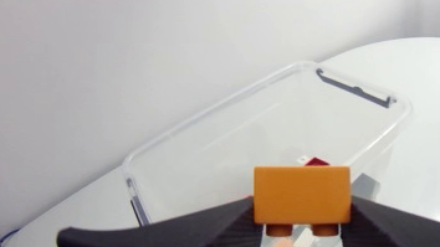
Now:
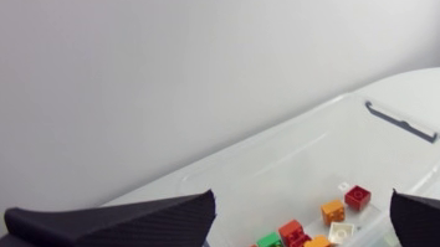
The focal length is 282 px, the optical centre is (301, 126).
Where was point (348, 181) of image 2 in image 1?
[307, 154]
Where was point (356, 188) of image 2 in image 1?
[314, 159]
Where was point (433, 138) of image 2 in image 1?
[386, 102]
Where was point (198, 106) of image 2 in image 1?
[156, 87]
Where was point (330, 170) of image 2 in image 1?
[285, 142]
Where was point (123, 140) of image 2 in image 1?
[85, 127]
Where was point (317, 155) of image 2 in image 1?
[269, 127]
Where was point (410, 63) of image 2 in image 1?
[376, 36]
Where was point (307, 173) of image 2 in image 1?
[260, 145]
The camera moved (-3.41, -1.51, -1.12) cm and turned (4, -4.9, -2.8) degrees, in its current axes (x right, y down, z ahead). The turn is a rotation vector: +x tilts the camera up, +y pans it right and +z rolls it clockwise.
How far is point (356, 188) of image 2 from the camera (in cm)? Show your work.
Same point in image 1: (314, 159)
Lens distortion: small
With the camera's turn undone = (314, 159) rotated by (-4, 4.9, 2.8) degrees = (336, 181)
Disparity in x = 336 − 356 = -20 px
Pixels from centre = 336 − 301 = 35 px
Depth = (focal length × move right − pixels from centre × move ahead) ÷ disparity = (282 × (-3.41) − 35 × (-1.12)) ÷ (-20) = (-961.62 − (-39.2)) ÷ (-20) = -922.42 ÷ (-20) = 46.1 cm
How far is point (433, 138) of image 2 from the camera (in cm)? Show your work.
Same point in image 1: (386, 102)
Lens distortion: too large to triangulate
Depth ≈ 31.6 cm
